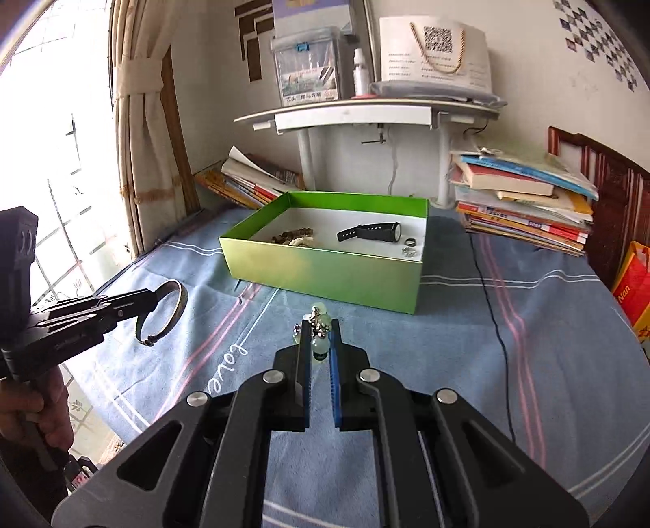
Ranking pixel [356, 69] and pixel [461, 103] by distance from the camera, which comes out farther?
pixel [356, 69]

Ranking pixel [405, 74] and pixel [329, 130] by distance from the camera, which comes out farther?
pixel [329, 130]

Ranking pixel [492, 83] and pixel [254, 390] by distance from the camera, which comes out farther?
pixel [492, 83]

Taking 80 cm as the threshold, is pixel [408, 250] beyond it from the camera?
no

How far is pixel [329, 130] away from pixel [356, 69] in cm?
22.0 cm

Work out how far pixel [492, 83] is from pixel [405, 74]. Report lengths in cm.
26.1 cm

